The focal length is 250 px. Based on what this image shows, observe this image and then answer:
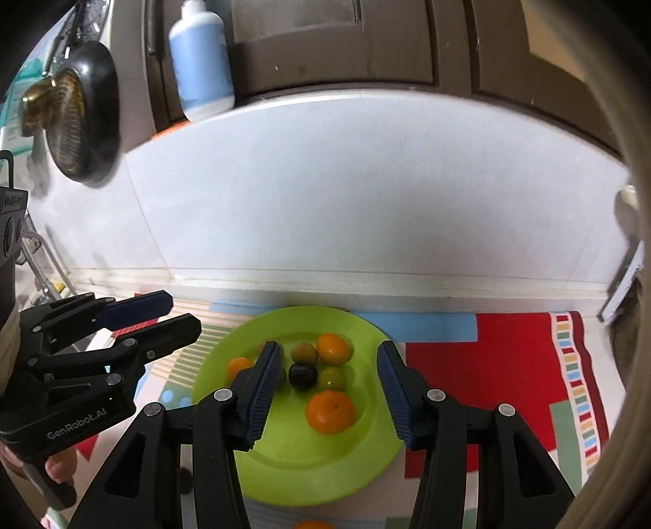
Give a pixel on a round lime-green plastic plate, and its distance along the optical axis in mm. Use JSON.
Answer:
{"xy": [309, 467], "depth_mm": 167}

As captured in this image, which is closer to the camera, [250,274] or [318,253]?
[318,253]

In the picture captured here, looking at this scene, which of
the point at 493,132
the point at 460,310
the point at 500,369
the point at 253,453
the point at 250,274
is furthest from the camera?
the point at 250,274

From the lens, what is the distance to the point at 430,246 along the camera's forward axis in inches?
9.53

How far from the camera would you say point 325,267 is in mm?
280

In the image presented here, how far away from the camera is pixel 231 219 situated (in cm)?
25.4

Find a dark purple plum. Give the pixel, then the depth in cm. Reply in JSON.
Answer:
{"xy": [303, 375], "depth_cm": 22.4}

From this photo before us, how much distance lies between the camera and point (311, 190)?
22.2 cm

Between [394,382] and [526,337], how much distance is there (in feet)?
0.868

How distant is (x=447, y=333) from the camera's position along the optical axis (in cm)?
26.1

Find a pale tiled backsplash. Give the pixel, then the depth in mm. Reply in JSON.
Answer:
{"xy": [366, 195], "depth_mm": 218}

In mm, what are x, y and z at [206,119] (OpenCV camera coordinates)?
(-119, -156, 186)

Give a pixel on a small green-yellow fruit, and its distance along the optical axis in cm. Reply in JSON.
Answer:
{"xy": [333, 378], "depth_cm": 21.9}

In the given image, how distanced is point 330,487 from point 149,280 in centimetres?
38.6

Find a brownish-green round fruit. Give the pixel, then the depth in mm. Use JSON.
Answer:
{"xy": [304, 352], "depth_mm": 244}

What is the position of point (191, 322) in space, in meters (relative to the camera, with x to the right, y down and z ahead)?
(-0.077, 0.024, 0.123)

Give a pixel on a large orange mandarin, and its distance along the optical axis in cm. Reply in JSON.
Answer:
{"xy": [330, 411], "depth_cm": 18.2}

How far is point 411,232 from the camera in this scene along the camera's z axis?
236 mm

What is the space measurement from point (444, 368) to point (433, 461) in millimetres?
214

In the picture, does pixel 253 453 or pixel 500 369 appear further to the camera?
pixel 500 369

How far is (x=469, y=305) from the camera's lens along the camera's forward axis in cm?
26.3

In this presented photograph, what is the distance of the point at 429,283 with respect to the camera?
267mm
